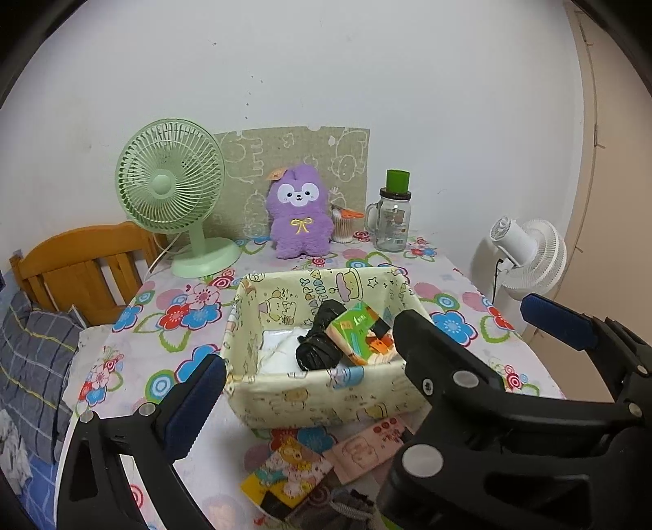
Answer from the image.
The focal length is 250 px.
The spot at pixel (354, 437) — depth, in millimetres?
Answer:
213 mm
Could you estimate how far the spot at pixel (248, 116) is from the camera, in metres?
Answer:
0.473 m
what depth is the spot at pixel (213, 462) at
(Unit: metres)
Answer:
0.185 m
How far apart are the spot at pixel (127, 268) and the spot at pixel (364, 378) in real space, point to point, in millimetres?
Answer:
749 mm
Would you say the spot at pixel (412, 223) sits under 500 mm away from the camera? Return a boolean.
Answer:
false
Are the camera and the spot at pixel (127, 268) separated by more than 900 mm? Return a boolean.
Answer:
false
